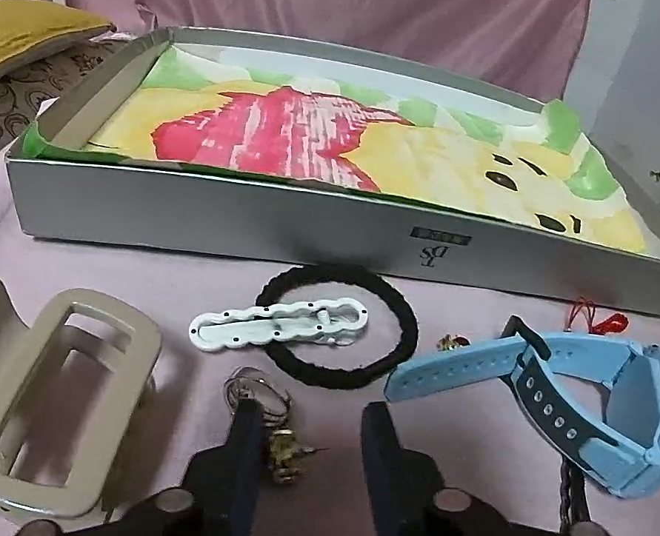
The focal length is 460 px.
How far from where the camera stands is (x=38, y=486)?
0.229ft

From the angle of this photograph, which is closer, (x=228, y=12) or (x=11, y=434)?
(x=11, y=434)

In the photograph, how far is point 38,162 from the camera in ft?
0.432

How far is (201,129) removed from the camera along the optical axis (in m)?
0.241

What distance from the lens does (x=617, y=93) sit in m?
1.226

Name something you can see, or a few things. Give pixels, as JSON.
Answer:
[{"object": "ring", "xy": [262, 400]}]

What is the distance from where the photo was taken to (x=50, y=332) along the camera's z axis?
9.8 centimetres

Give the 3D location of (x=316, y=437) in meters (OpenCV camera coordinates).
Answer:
(-0.004, 0.048, 0.124)

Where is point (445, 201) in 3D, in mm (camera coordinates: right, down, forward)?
(60, -35, 232)

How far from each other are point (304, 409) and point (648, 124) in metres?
1.467

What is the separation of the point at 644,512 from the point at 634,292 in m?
0.110

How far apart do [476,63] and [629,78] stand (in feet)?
1.796

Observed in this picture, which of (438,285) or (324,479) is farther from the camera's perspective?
(438,285)

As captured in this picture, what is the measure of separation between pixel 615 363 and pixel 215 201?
159 mm

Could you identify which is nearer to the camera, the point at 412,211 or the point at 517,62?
the point at 412,211

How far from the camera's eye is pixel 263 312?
0.468 ft

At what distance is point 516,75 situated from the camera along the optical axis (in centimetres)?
122.2

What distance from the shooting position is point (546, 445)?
0.136 metres
